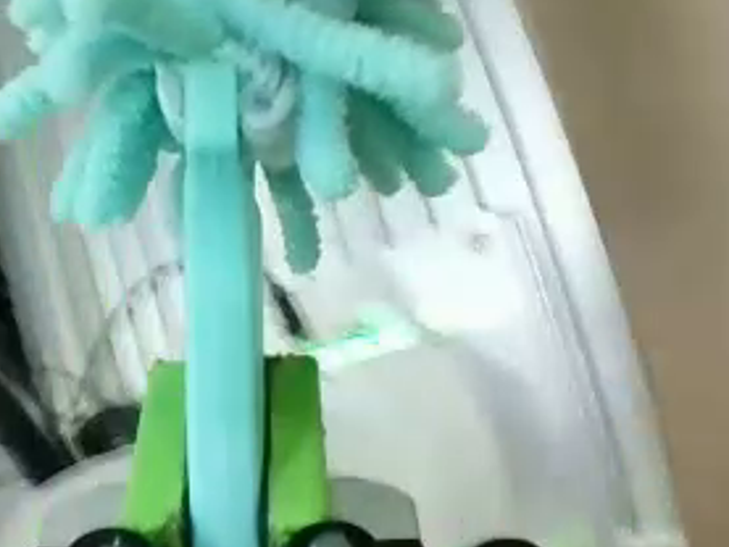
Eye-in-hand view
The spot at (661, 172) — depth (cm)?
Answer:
29.5 cm
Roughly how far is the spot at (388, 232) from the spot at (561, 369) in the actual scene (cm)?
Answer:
12.1 cm
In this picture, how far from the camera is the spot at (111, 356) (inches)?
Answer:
26.3 in
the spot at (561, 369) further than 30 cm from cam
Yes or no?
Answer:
Yes
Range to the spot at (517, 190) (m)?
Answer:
0.454 m
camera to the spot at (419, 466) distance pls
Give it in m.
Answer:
0.470 m
